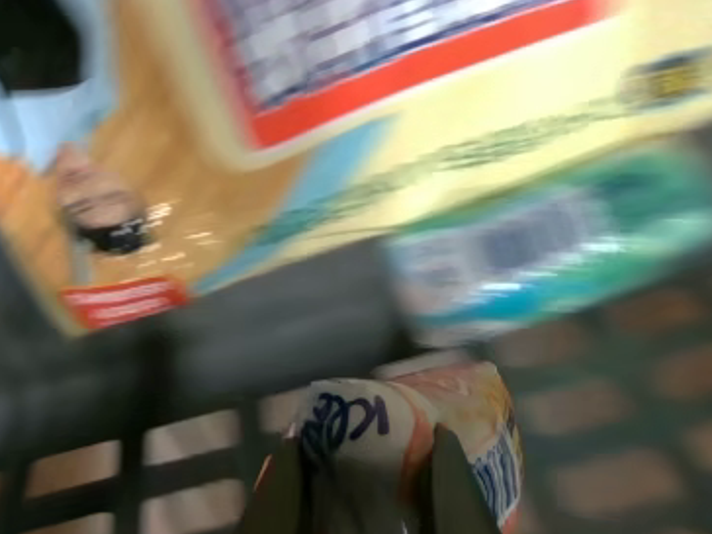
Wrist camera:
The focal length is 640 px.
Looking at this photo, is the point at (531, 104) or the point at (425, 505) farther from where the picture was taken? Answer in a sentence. Of the two, the point at (531, 104) and the point at (425, 505), the farther is the point at (531, 104).
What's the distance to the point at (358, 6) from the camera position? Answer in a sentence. The point at (358, 6) lies at roughly 4.6 in from the camera.
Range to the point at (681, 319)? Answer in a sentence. The point at (681, 319) appears at a camera distance of 7.0 in.
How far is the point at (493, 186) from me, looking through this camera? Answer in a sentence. The distance between the lens and the point at (493, 186) is 5.7 in.
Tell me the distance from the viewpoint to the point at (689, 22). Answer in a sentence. The distance from the camera to the point at (689, 22) is 5.1 in.
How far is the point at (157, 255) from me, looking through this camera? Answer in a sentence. Seen from the camera, the point at (157, 255) lies at a depth of 5.4 in.
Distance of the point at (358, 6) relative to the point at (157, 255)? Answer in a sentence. The real-world distance between the point at (157, 255) and the point at (358, 6) is approximately 2.6 in.
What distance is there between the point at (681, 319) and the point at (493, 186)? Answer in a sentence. The real-world distance between the point at (681, 319) and the point at (493, 186) is approximately 3.0 in.
